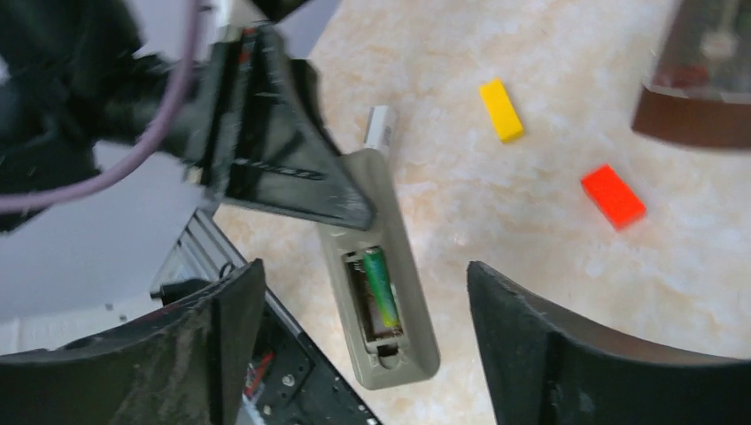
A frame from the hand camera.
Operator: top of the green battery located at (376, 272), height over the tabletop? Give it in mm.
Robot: ~211 mm.
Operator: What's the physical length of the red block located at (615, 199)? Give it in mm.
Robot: ~52 mm.
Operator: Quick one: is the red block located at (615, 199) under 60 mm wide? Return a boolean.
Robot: True
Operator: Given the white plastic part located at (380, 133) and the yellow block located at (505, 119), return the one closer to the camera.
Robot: The yellow block.
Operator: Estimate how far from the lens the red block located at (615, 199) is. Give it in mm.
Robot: ~315 mm.
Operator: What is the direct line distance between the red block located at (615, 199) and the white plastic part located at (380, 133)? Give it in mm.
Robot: ~268 mm.
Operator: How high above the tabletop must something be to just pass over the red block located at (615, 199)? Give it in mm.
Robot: ~26 mm.
